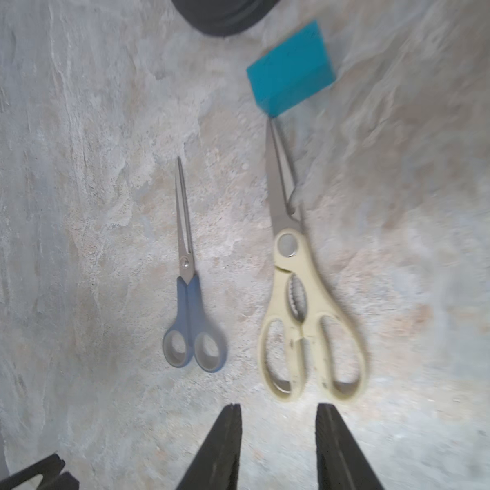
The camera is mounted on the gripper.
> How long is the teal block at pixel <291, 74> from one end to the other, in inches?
Around 2.0 in, longest side.
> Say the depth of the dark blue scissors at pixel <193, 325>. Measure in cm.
Its depth is about 25.5 cm.
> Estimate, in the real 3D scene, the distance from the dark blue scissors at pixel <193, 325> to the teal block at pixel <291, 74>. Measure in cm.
Best guess: 20.6 cm.
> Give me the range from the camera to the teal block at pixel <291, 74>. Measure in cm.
Roughly 17.1 cm.
